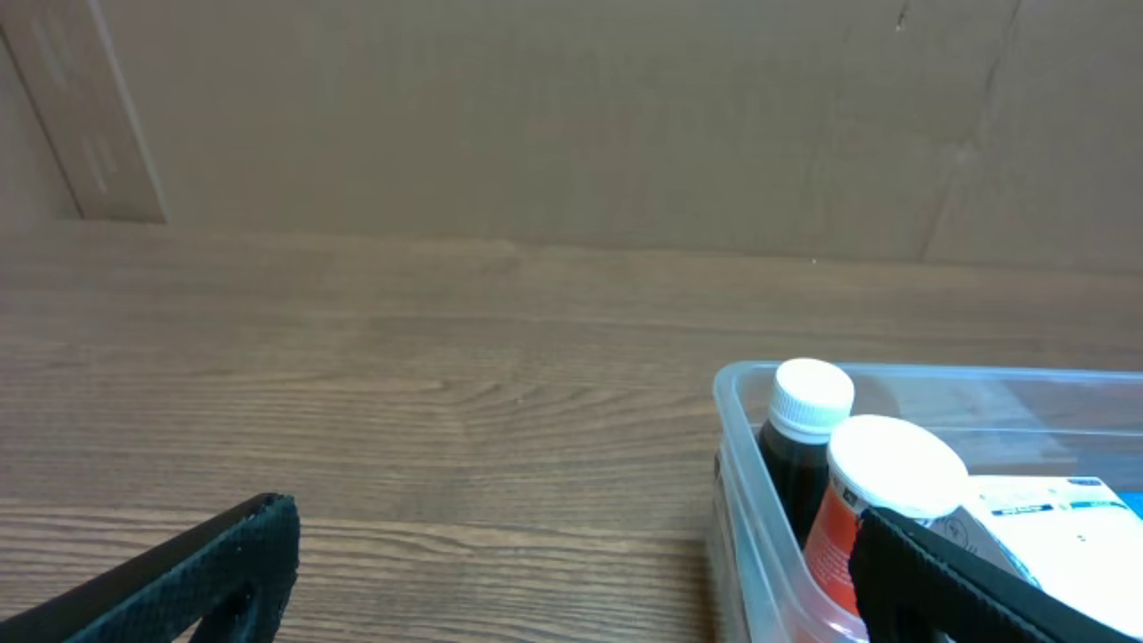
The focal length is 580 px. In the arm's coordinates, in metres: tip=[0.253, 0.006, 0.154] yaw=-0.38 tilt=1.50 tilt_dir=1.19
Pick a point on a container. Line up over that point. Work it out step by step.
Container: pixel (742, 468)
Where the gripper would land: below the picture
Gap right in the picture ≈ 0.066 m
Gap up in the picture ≈ 0.088 m
Picture right, in the arm's axes = (cos(yaw), sin(yaw)) = (cos(-0.38), sin(-0.38)) = (0.929, -0.371)
Picture up, in the arm's axes = (-sin(yaw), cos(yaw)) = (0.371, 0.929)
Move = gap right · picture right + gap up · picture up = 0.066 · (0.929, -0.371) + 0.088 · (0.371, 0.929) = (0.094, 0.057) m
New position = tip + move = (0.253, 0.006) + (0.094, 0.057) = (0.347, 0.063) m
Distance to move = √(0.094² + 0.057²) = 0.110 m
Already lined up (within 0.02 m)? 0.110 ≥ 0.02, so no
